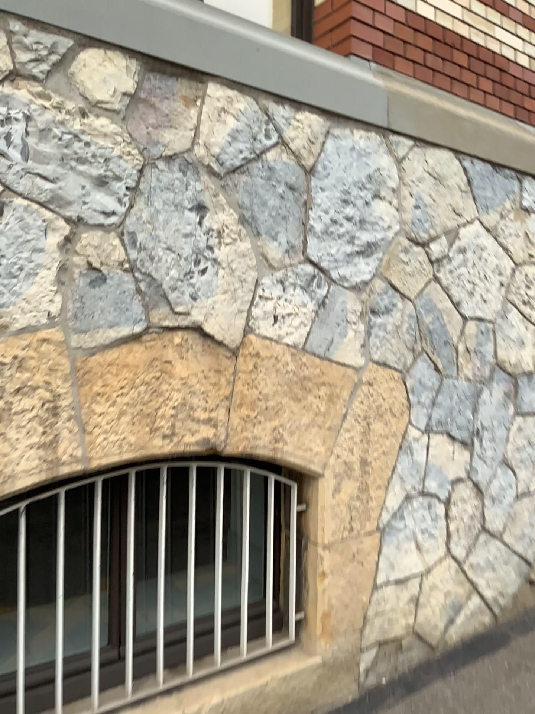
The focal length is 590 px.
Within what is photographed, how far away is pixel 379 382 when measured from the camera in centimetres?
231

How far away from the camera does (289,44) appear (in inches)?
82.0

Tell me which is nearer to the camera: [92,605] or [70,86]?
[70,86]

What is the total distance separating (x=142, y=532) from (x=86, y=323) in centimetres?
99

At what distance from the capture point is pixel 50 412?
1.60 m

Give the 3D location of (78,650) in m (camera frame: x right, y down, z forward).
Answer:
(-0.61, 0.97, 1.90)

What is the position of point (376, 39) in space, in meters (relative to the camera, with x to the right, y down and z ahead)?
(0.46, -1.28, 2.45)

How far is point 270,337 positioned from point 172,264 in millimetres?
428

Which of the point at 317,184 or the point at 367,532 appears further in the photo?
the point at 367,532

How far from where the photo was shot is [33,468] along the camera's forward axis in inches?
62.6

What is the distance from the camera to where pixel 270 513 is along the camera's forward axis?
83.1 inches

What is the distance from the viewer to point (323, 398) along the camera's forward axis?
2.16m

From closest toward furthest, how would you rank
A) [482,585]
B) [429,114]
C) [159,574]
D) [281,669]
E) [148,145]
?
[148,145] < [159,574] < [281,669] < [429,114] < [482,585]

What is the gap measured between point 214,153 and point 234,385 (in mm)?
746

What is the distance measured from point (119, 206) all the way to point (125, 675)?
4.79ft

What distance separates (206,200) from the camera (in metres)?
1.88

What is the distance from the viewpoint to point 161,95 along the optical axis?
1.78 m

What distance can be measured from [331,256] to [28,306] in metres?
1.09

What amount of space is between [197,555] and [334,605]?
21.8 inches

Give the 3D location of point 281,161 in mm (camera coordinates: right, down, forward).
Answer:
(52, -647, 2045)

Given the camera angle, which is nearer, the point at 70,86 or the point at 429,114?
the point at 70,86

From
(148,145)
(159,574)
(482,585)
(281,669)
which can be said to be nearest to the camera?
(148,145)

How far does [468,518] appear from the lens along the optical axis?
105 inches
